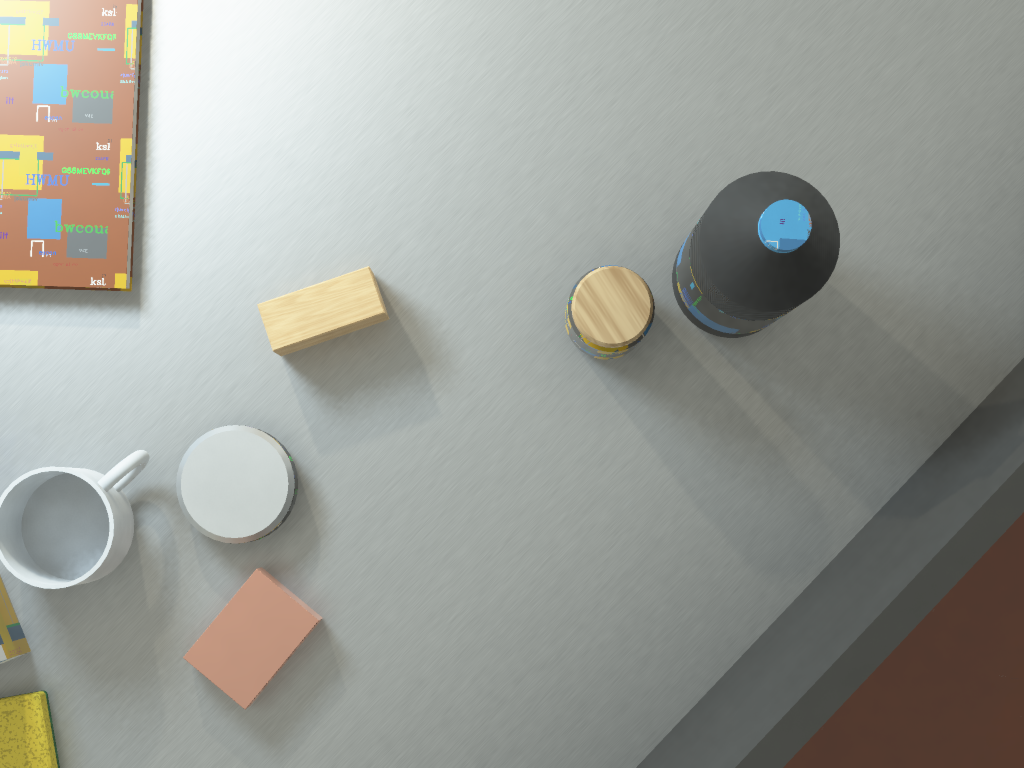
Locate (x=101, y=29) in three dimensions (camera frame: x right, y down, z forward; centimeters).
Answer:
(-29.9, -25.8, 155.6)

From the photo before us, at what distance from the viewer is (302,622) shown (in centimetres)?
152.6

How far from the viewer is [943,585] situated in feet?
4.066

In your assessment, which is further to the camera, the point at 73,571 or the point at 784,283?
the point at 73,571

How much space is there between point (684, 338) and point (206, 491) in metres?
0.365

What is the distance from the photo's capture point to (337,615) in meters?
1.557

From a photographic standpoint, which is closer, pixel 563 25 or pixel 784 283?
pixel 784 283

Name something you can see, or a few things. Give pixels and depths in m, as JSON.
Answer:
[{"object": "jar", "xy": [609, 312], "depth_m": 1.461}, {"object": "can", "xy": [237, 484], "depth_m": 1.527}]

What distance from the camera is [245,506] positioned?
5.008 ft

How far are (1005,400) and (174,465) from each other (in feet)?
1.959

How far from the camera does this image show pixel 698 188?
5.164 feet

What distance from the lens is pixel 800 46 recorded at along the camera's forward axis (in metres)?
1.580

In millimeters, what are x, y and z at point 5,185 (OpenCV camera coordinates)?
(-368, -144, 1550)

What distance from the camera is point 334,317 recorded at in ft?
4.964

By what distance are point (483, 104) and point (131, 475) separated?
37.4 cm

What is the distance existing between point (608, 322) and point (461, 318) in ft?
0.490

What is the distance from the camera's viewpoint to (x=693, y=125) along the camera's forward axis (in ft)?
5.172

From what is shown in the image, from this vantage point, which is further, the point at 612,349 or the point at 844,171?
the point at 844,171
